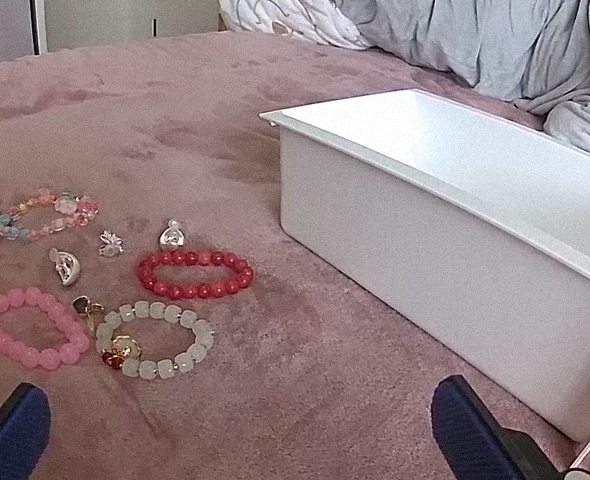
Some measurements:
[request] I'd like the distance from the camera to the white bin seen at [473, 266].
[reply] Maybe 0.236 m.
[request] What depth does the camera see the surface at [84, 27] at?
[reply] About 2.177 m from the camera.
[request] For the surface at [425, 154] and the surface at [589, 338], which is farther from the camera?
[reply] The surface at [425, 154] is further away.
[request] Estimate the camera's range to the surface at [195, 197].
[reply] That's 0.408 m.
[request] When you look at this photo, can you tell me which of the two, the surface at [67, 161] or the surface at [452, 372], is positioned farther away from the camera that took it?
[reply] The surface at [67, 161] is further.
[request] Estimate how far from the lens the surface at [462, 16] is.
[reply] The depth is 0.797 m.
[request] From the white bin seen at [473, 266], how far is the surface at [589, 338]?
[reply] approx 0.074 m
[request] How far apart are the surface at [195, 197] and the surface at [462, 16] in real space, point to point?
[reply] The distance is about 0.691 m.
